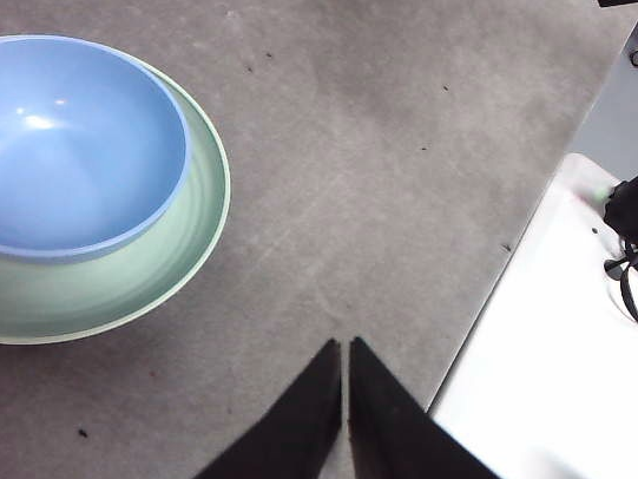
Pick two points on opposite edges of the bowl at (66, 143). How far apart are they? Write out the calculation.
True size ≈ 11.8 cm
Edge pixels: (74, 39), (74, 260)
Apparent size = 260 - 39 = 221 px
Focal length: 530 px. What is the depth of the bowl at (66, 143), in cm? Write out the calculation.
Depth = focal length × true size / apparent size = 530 × 11.8 / 221 = 28.3 cm
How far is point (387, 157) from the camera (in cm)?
43.2
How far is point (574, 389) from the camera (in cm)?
39.3
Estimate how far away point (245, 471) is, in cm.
7.3
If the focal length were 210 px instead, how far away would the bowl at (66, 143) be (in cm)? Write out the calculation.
Depth = focal length × true size / apparent size = 210 × 11.8 / 221 = 11.2 cm
